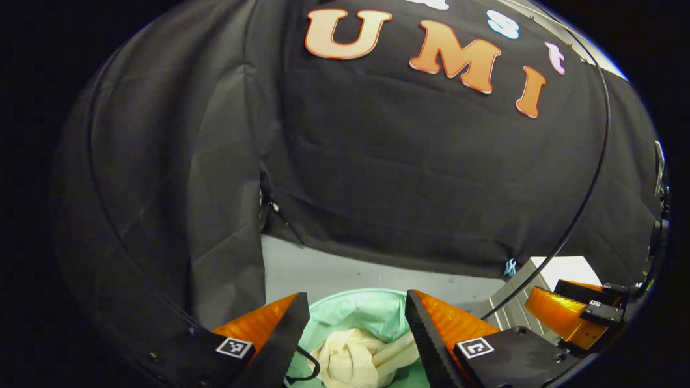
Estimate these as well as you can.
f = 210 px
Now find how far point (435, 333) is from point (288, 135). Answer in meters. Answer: 0.865
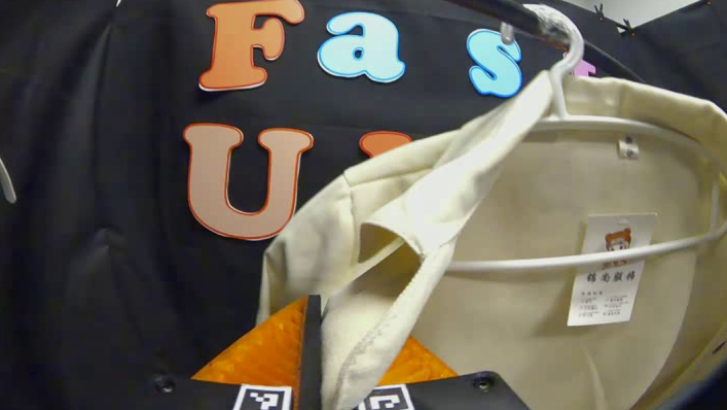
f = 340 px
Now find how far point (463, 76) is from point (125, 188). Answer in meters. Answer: 0.952
